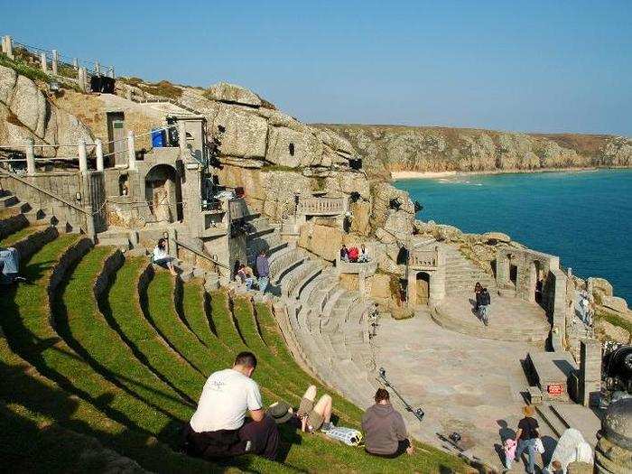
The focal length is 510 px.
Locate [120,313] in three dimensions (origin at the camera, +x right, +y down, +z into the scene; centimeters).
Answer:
(-477, 187, 1240)

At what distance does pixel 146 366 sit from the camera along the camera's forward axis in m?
9.89

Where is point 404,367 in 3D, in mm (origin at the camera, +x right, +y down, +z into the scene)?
(3575, 5262, 20438)

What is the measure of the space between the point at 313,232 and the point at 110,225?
12810mm

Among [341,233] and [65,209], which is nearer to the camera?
[65,209]

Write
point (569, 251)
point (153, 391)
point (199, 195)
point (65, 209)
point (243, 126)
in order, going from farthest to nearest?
point (569, 251) → point (243, 126) → point (199, 195) → point (65, 209) → point (153, 391)

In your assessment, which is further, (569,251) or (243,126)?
(569,251)

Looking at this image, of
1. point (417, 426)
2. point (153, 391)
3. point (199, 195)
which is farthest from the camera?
point (199, 195)

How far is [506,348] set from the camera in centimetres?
2273

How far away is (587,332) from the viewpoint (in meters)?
25.9

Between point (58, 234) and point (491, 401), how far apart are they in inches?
614

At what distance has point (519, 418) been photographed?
1647 centimetres

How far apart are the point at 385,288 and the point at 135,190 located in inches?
558

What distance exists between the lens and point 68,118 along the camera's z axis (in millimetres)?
25672

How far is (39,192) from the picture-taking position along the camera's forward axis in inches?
685

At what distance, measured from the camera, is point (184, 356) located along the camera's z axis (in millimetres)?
11398

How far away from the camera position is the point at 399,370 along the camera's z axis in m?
20.2

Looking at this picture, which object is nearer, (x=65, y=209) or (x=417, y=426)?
(x=417, y=426)

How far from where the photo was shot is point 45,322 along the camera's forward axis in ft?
32.6

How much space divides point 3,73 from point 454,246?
26.7 metres

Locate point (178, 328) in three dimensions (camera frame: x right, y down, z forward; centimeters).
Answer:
(-346, 229, 1278)

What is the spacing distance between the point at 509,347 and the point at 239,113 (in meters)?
23.5

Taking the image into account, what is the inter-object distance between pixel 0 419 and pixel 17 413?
20cm
